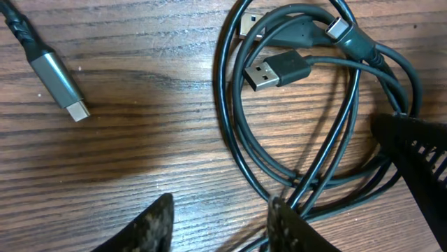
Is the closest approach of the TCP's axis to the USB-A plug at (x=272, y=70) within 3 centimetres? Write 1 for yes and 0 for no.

0

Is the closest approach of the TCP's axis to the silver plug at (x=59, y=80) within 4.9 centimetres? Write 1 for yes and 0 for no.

0

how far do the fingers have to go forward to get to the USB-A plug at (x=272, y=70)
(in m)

0.036 metres.

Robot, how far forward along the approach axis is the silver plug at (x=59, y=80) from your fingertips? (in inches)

0.7 inches.

